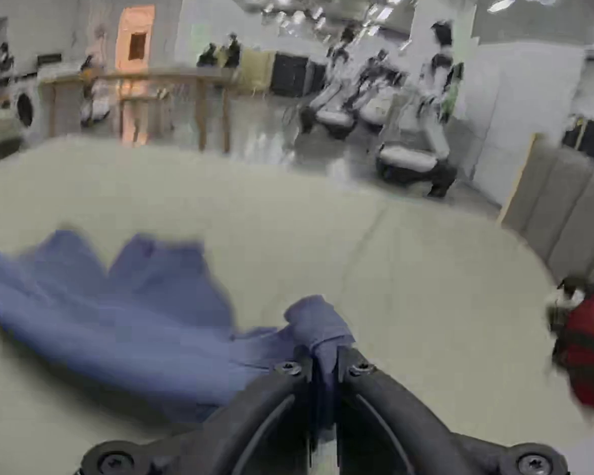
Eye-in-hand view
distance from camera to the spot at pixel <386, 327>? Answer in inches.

~16.3 in.

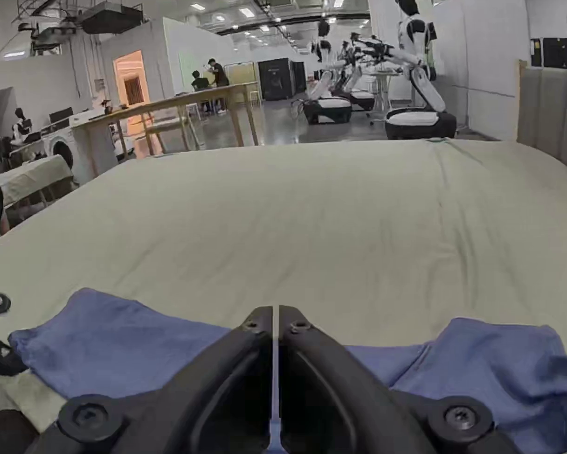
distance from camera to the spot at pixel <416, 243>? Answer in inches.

~16.5 in.

